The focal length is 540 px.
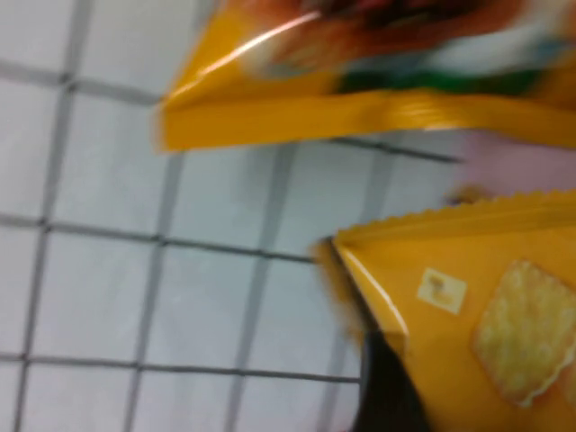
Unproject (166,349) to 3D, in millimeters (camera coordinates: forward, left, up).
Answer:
(217, 47, -48)

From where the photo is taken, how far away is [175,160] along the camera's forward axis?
8.06 inches

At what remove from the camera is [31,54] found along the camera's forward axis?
189 millimetres

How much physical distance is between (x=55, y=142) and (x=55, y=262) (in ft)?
0.144

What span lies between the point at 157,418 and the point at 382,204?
0.126m

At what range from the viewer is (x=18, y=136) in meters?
0.193

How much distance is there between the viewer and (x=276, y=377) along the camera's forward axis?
9.00 inches

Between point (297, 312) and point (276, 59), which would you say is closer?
point (276, 59)

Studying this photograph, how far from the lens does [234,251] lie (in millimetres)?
216

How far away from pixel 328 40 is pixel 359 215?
92 millimetres

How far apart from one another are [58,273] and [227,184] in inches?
2.78

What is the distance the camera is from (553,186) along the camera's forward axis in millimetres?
206

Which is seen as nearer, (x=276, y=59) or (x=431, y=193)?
(x=276, y=59)

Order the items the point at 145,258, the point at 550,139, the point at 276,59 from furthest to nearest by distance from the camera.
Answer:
the point at 145,258 → the point at 550,139 → the point at 276,59

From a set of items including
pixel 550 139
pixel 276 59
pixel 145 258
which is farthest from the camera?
pixel 145 258

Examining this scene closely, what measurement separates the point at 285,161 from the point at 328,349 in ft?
0.268

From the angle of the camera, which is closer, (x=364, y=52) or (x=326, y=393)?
(x=364, y=52)

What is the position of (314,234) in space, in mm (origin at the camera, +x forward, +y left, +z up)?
(221, -12, -3)

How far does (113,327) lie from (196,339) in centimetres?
3.2

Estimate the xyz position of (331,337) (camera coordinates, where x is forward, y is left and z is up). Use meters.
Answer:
(0.230, -0.019, -0.046)

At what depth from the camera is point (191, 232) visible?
0.692 ft

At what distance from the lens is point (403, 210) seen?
0.226 m

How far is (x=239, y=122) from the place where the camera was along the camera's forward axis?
16.1cm
